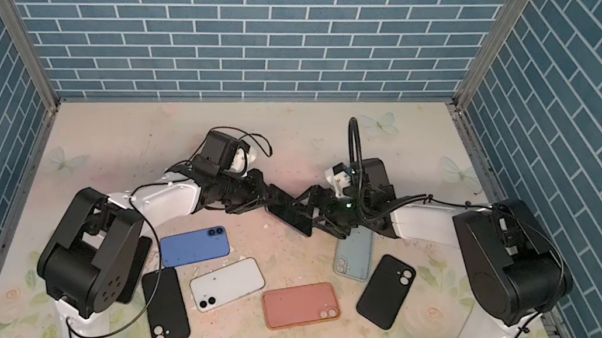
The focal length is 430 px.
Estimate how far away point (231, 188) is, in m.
0.820
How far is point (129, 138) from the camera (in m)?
1.160
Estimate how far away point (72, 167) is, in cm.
108.8
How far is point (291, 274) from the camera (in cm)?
91.1
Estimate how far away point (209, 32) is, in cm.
109.6
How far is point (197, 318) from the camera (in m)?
0.855
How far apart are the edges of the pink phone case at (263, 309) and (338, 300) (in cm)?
15.5
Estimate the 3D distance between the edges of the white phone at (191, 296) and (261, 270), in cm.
15.3
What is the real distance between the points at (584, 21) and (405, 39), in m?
0.373
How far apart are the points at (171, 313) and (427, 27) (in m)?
0.908
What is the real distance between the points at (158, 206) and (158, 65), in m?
0.659
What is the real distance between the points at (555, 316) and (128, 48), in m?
1.162
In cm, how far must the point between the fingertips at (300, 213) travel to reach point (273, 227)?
7.2
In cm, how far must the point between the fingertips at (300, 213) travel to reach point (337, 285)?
16.7
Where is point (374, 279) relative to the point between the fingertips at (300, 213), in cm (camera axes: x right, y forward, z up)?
14.6, -6.1, -12.8
